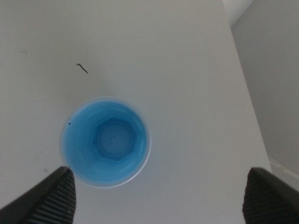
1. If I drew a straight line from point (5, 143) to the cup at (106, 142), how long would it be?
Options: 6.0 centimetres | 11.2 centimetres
11.2 centimetres
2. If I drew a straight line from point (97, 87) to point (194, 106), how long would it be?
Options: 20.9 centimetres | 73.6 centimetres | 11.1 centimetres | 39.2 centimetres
11.1 centimetres
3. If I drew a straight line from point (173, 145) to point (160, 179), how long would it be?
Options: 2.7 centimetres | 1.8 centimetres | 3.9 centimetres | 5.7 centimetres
3.9 centimetres
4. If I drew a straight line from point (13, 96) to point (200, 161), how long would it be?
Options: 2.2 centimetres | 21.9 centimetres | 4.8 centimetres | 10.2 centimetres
21.9 centimetres
